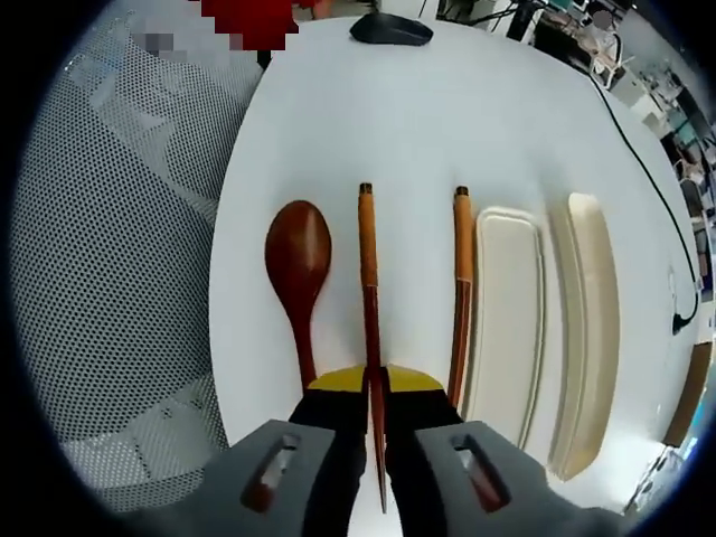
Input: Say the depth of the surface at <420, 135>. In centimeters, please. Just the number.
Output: 15.5
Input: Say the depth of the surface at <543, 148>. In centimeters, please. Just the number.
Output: 15.7
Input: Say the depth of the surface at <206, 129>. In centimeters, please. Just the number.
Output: 15.0
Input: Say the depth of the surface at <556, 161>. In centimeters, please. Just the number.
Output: 15.4
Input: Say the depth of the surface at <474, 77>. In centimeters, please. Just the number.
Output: 17.7
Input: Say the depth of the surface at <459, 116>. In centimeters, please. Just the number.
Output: 16.1
